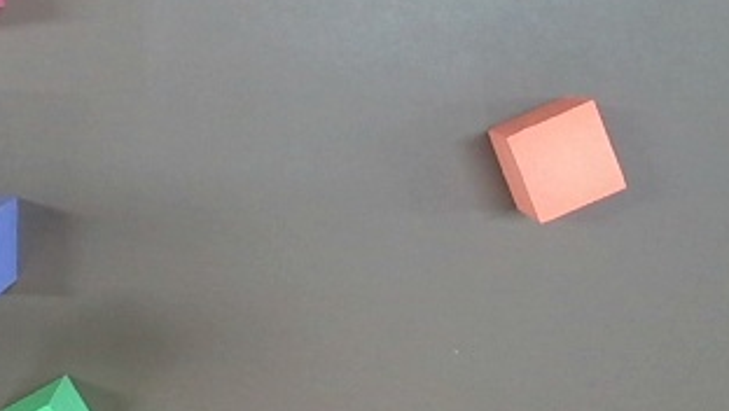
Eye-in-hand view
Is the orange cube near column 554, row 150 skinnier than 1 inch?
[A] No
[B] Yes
A
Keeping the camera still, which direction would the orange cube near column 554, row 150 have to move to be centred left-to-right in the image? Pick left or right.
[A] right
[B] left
B
